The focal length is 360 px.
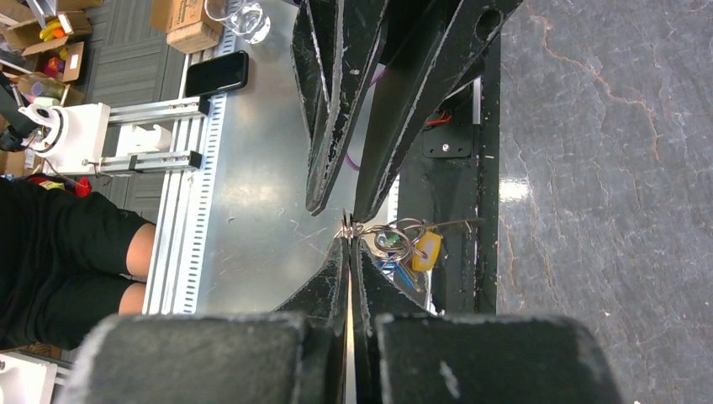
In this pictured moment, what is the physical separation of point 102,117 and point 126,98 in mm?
1520

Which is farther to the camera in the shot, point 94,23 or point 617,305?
point 94,23

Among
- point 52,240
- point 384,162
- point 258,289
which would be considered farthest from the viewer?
point 52,240

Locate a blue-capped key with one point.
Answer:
(396, 267)

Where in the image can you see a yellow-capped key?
(426, 250)

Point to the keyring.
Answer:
(351, 226)

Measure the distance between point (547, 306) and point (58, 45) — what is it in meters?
2.841

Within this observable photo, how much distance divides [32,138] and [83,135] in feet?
0.271

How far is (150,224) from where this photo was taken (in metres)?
0.900

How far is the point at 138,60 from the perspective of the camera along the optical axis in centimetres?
204.8

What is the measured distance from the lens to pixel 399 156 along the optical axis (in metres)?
0.128

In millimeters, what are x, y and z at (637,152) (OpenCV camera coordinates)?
(353, -62, 448)

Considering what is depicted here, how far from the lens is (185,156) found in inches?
26.37

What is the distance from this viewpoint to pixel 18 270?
79.8 centimetres

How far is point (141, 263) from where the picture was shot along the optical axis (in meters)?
0.853

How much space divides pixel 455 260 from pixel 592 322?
0.175m

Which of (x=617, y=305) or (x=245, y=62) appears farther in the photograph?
(x=245, y=62)

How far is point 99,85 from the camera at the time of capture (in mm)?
2129

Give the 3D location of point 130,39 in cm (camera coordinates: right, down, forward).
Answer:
(-131.9, -96.2, 211.0)

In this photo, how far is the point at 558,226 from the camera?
1.523 feet
